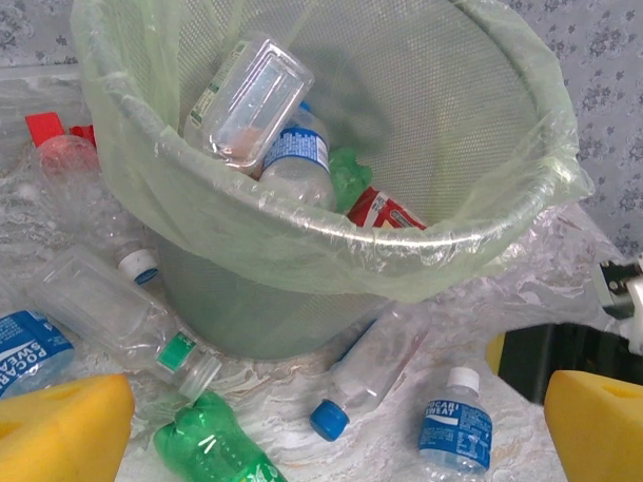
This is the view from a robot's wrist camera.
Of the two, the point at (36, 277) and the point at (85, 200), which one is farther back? Of the point at (36, 277) and the point at (85, 200), the more remote from the camera is the point at (85, 200).
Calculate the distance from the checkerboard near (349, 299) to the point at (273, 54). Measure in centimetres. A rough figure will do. I'd need a view that shows the checkerboard, and this one doesn't.
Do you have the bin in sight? yes
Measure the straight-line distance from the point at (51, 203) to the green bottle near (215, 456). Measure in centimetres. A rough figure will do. The straight-line distance between the point at (51, 203) and the green bottle near (215, 456) is 31 cm.
